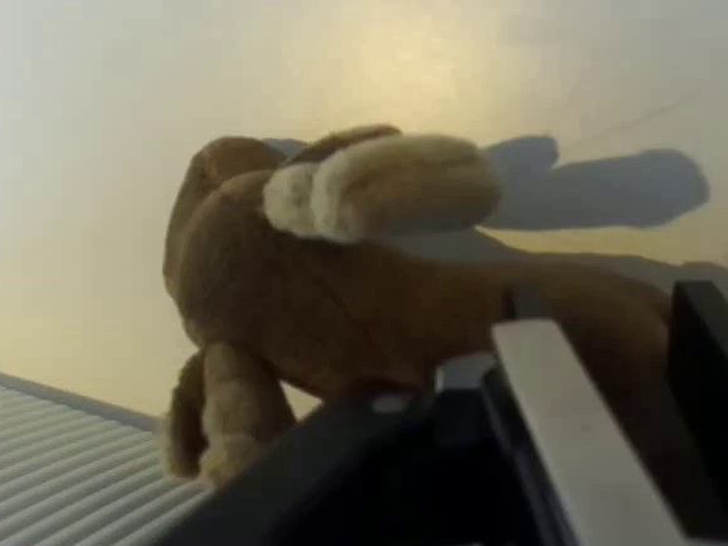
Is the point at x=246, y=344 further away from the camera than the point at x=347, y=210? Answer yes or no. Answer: yes
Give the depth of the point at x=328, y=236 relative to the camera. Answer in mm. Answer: roughly 158 mm
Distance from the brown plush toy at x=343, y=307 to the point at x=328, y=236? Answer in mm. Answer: roughly 21 mm
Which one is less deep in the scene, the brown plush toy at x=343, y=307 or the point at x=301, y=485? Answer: the point at x=301, y=485
